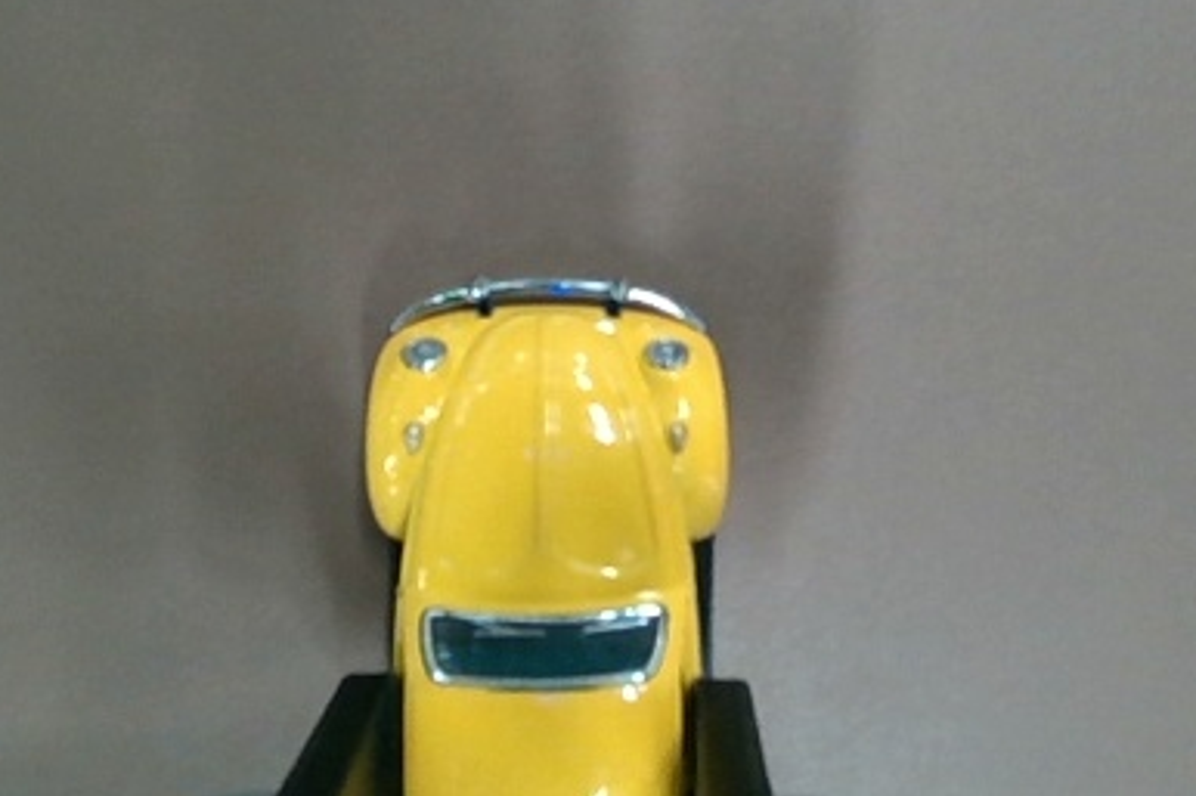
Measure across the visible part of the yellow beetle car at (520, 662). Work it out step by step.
True size ≈ 3.8 cm
Opposite edges: (395, 662), (701, 662)
Size in pixels = 701 - 395 = 306 px
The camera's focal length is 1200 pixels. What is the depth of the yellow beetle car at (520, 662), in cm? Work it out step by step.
Depth = focal length × true size / size in pixels = 1200 × 3.8 / 306 = 14.9 cm
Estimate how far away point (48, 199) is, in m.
0.157
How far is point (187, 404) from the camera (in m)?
0.162
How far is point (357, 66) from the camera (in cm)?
15.7
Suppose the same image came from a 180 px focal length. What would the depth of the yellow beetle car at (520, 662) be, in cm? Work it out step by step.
Depth = focal length × true size / size in pixels = 180 × 3.8 / 306 = 2.2 cm
